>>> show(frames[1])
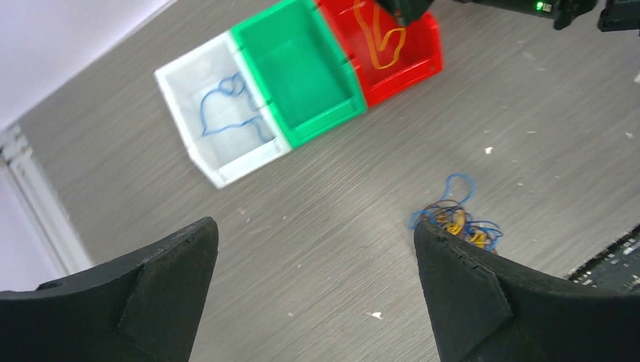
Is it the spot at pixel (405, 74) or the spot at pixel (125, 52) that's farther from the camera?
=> The spot at pixel (125, 52)
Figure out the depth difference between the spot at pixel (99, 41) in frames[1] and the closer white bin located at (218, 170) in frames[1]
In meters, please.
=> 0.096 m
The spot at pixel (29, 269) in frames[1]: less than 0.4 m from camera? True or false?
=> False
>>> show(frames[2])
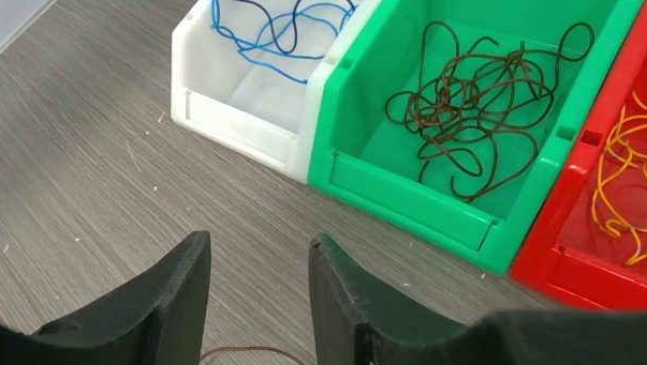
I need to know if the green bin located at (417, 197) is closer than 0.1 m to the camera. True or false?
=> False
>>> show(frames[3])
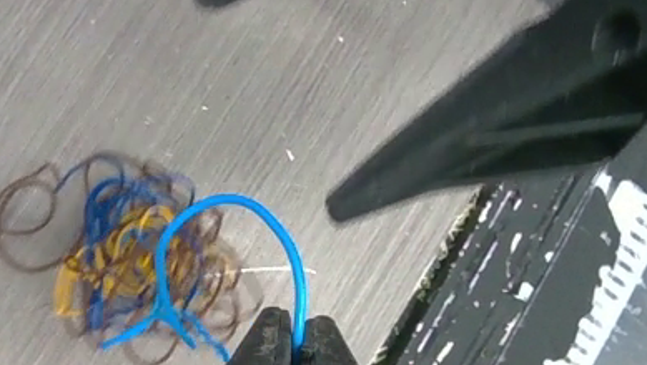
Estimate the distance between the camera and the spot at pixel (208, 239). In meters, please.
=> 0.422 m
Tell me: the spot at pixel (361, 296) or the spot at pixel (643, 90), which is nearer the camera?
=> The spot at pixel (643, 90)
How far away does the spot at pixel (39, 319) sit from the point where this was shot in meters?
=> 0.393 m
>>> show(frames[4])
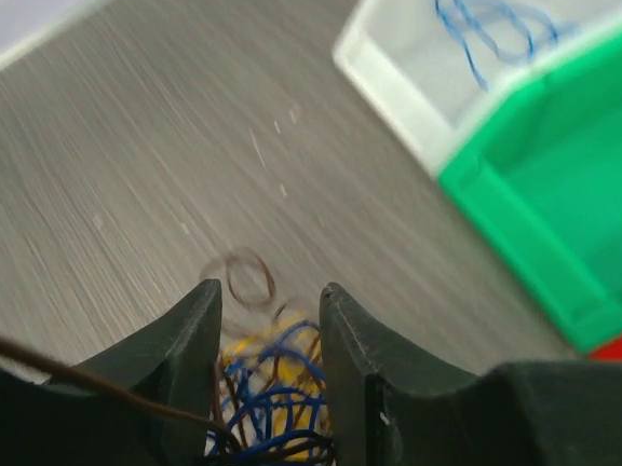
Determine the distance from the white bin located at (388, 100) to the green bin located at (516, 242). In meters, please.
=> 0.119 m
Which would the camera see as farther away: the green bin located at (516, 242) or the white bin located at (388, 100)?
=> The white bin
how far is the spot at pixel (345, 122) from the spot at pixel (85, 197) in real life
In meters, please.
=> 0.203 m
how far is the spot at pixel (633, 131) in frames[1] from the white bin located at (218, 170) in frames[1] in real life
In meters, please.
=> 0.573 m
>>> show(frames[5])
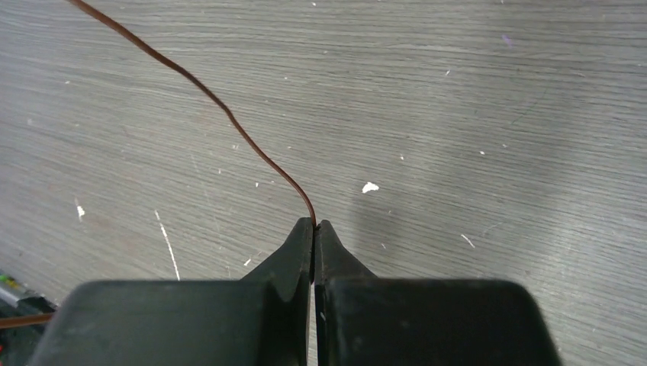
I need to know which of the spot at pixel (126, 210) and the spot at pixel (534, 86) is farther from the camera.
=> The spot at pixel (126, 210)
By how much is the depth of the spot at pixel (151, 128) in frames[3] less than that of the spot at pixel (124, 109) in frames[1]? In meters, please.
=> 0.130 m
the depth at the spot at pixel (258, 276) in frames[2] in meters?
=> 0.298 m
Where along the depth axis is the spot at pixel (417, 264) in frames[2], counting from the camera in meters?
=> 0.284 m
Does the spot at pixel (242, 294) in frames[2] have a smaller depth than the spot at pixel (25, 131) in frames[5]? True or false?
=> True
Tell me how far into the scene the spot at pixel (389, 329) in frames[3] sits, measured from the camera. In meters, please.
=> 0.453 m
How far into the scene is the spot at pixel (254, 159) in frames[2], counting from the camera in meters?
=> 0.306 m
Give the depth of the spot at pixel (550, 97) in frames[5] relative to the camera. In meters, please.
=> 0.174 m
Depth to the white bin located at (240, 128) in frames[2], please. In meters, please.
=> 0.303 m
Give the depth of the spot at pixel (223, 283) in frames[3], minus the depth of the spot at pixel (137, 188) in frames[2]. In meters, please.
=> 0.075 m
